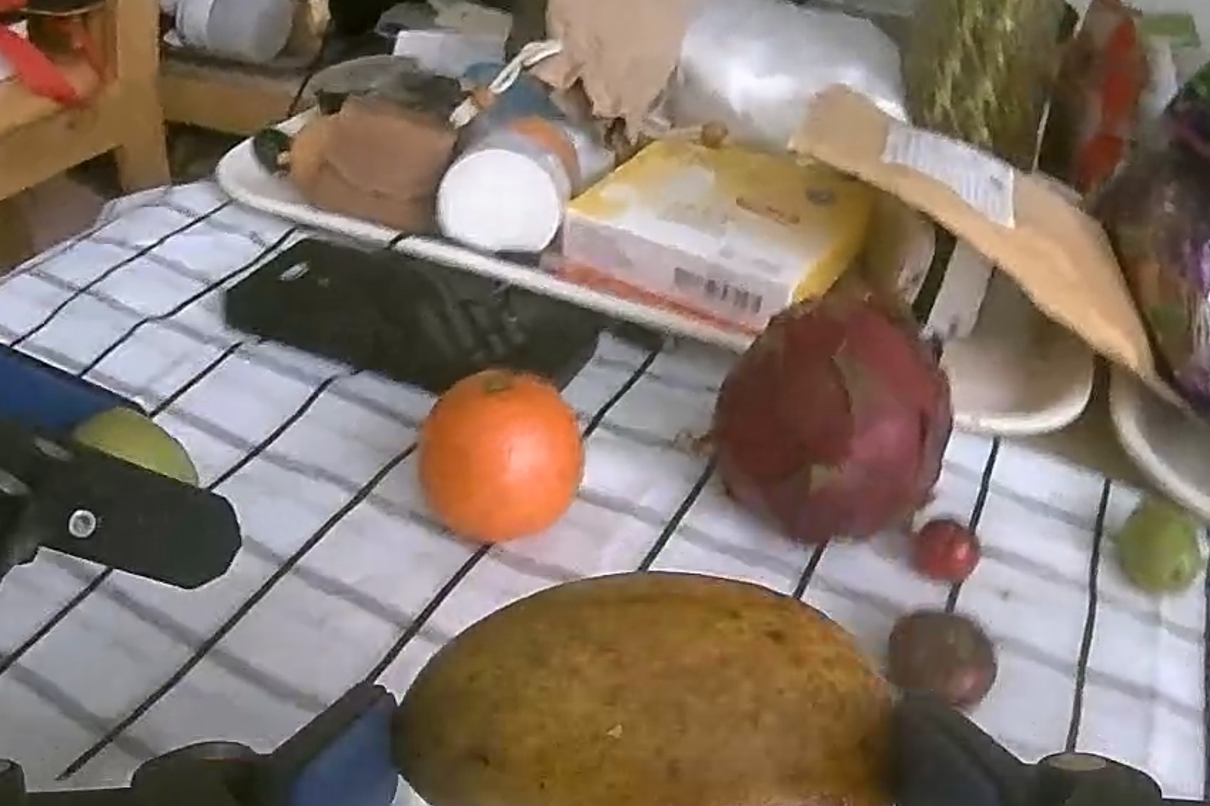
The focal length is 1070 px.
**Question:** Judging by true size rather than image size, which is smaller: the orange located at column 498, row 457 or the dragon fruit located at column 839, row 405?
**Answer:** The orange

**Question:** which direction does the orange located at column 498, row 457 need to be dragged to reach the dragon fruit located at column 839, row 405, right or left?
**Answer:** Right

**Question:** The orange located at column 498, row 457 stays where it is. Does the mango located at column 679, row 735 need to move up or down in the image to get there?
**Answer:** Up

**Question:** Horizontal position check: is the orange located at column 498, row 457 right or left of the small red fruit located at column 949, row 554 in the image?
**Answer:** Left

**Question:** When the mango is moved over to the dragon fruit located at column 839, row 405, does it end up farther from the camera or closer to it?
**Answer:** Farther

